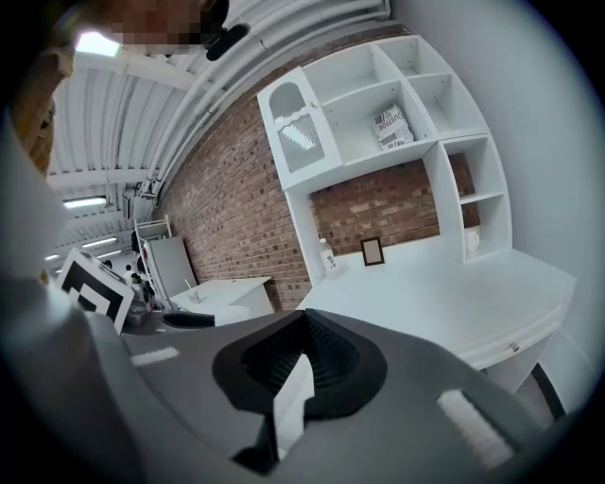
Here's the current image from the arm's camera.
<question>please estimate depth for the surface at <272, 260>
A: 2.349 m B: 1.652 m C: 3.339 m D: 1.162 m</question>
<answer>D</answer>
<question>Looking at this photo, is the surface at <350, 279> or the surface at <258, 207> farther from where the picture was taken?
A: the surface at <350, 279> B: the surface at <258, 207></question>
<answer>B</answer>
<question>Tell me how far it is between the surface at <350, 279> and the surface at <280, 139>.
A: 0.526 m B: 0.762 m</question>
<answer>B</answer>
